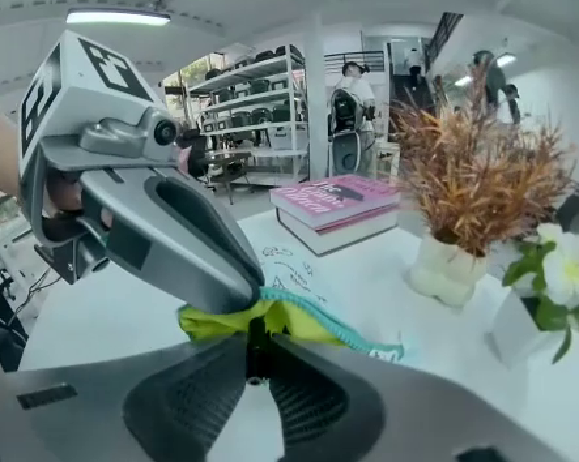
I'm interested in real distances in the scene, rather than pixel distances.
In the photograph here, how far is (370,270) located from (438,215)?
12.8 cm

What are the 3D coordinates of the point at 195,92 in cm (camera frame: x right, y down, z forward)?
(-161.6, -256.9, 292.4)

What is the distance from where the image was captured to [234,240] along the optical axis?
10.9cm

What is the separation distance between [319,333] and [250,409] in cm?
11.0

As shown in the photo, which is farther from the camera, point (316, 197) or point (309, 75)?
point (309, 75)

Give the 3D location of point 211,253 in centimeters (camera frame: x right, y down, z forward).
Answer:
(-3.6, 1.0, 8.6)

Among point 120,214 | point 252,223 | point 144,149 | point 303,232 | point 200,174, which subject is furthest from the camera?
point 200,174

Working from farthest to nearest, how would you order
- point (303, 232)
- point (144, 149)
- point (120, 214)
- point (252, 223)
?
point (252, 223), point (303, 232), point (144, 149), point (120, 214)

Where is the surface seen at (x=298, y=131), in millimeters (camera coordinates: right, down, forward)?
(150, -1371, 2586)

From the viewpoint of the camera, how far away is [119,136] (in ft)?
0.253

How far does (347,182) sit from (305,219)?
18.1cm

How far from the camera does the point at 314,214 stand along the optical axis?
0.306 metres

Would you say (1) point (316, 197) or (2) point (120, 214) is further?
(1) point (316, 197)

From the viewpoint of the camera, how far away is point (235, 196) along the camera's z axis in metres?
2.942

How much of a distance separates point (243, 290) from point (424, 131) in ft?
0.828

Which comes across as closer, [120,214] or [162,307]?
[120,214]

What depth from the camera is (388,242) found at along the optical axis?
0.367 m

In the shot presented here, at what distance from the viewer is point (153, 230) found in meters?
0.070

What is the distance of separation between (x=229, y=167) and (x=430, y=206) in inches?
127.31

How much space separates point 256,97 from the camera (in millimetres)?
2420

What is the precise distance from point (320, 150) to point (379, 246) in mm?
2748

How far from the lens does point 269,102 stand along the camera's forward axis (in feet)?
8.718

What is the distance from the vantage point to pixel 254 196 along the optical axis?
2.897 metres
